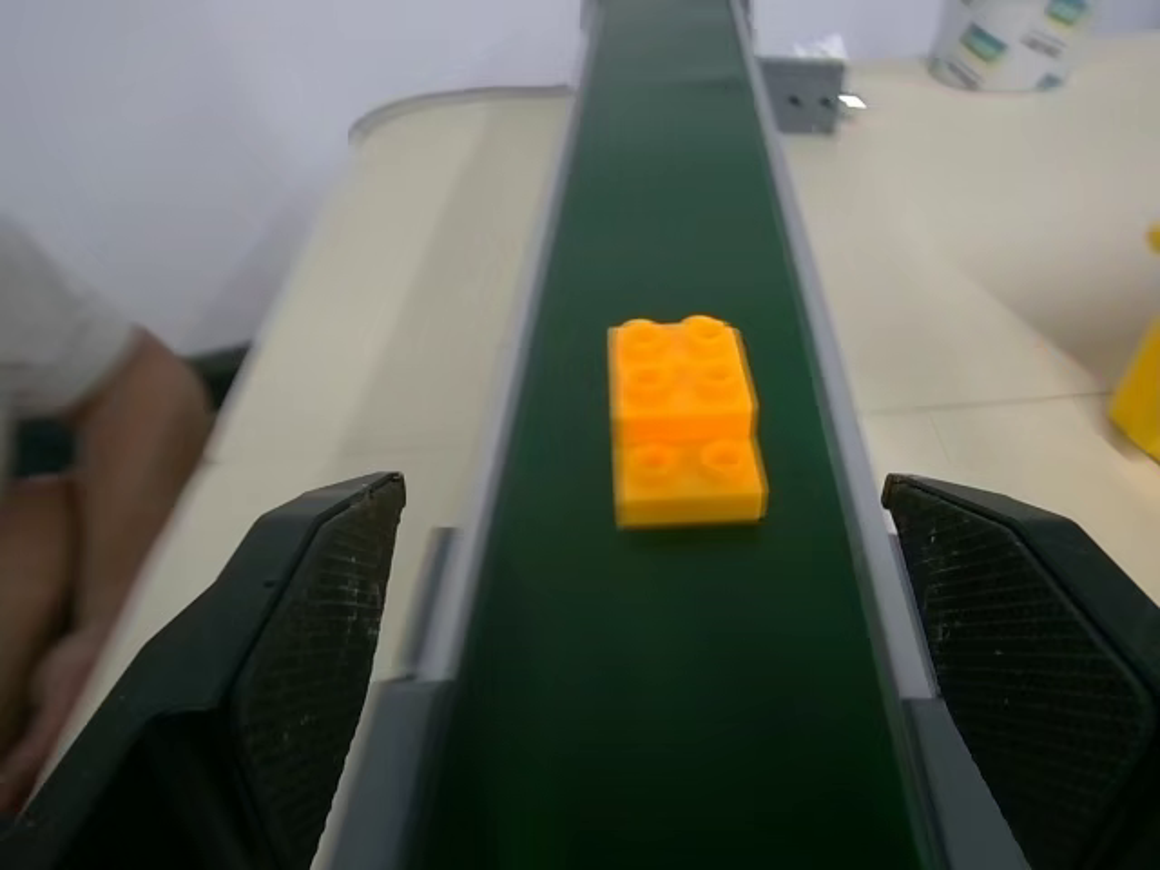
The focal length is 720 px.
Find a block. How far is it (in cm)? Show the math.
Pixel: (682, 388)
Edge pixels: (611, 383), (748, 375)
Span in the image = √((748 − 611)² + (383 − 375)²) = 137 px
True span ≈ 2.7 cm
Distance = focal length × true span / span in the image = 720 × 2.7 / 137 = 14.2 cm
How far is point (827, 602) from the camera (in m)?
0.12
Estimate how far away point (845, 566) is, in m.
0.13
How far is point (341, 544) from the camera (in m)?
0.08
